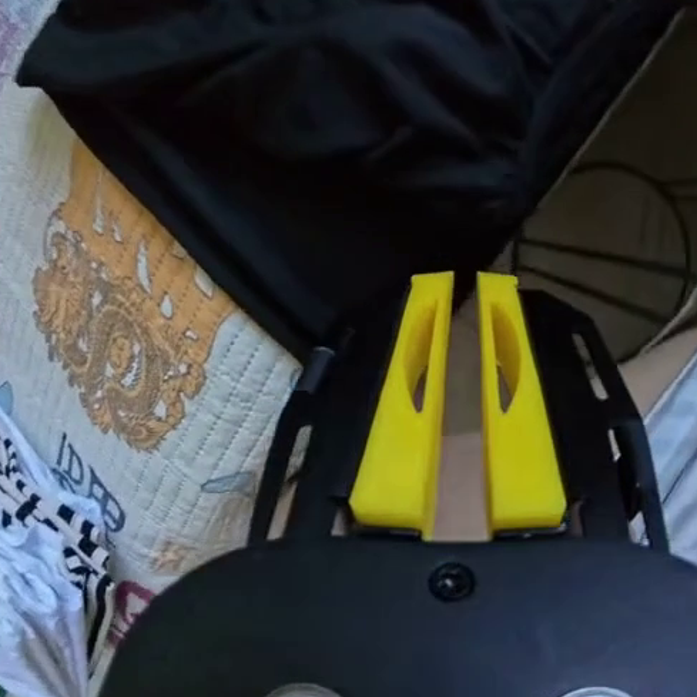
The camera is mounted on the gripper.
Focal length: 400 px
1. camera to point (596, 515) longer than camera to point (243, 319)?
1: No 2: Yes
1
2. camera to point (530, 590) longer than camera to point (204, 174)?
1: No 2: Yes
1
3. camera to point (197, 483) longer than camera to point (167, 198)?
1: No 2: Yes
2
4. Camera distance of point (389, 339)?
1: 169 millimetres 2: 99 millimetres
2
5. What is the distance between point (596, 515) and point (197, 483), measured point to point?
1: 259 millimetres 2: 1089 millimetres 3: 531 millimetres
1
